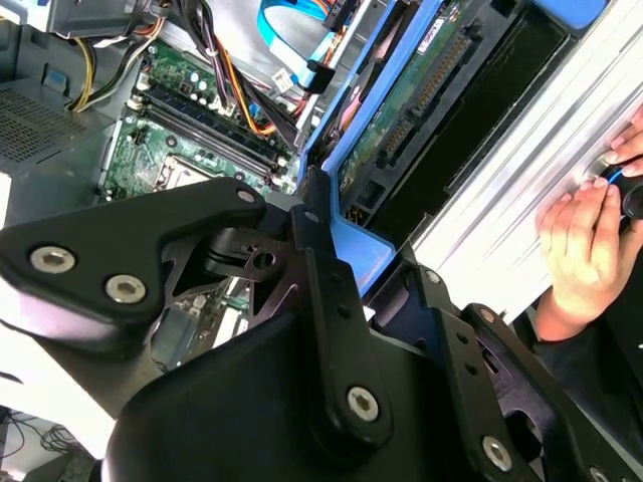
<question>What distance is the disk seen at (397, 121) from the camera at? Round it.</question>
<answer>0.12 m</answer>
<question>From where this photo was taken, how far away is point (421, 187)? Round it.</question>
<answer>0.13 m</answer>
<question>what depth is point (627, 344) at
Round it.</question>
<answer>0.50 m</answer>
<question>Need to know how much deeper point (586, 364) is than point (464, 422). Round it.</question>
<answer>0.48 m</answer>
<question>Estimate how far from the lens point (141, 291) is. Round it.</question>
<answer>0.07 m</answer>
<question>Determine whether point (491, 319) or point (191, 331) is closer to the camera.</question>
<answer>point (491, 319)</answer>
